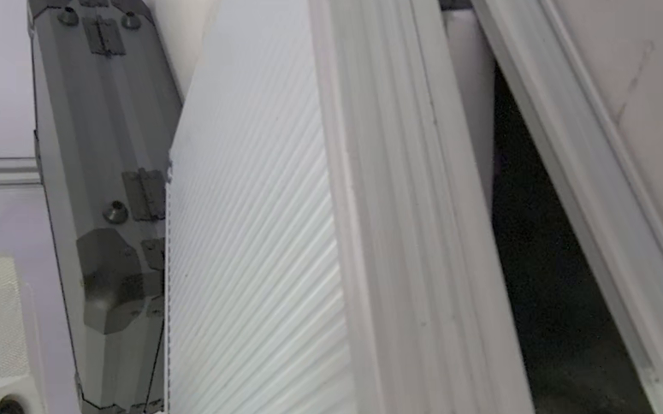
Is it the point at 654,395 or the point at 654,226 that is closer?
the point at 654,395

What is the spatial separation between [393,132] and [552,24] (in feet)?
0.24

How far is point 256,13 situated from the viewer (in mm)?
180

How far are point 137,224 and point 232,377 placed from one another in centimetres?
26.6

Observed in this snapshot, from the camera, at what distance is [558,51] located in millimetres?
163

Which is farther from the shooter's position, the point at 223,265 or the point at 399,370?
the point at 223,265

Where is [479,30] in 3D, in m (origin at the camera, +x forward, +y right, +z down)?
(0.161, 0.041, -0.044)

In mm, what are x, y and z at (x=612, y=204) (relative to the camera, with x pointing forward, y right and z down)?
(139, 70, 0)

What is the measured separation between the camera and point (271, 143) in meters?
0.16

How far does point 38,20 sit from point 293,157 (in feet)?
1.56

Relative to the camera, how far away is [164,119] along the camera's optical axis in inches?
19.24

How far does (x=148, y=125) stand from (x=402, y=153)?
395 millimetres

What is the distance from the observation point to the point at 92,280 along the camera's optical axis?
15.24 inches

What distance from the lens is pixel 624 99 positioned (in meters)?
0.16

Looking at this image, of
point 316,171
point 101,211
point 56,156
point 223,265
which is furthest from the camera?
point 56,156

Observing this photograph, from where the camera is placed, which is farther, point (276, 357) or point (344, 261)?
point (276, 357)

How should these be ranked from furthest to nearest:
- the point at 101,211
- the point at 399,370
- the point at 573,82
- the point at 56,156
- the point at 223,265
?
the point at 56,156 → the point at 101,211 → the point at 223,265 → the point at 573,82 → the point at 399,370

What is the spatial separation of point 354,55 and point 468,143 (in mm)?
31

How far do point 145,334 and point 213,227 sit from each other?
0.821 ft

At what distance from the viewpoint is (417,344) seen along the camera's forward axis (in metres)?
0.10

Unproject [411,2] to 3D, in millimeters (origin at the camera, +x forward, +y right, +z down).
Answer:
(145, 20, -46)

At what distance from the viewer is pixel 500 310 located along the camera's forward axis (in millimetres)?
111

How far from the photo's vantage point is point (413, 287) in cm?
10.8
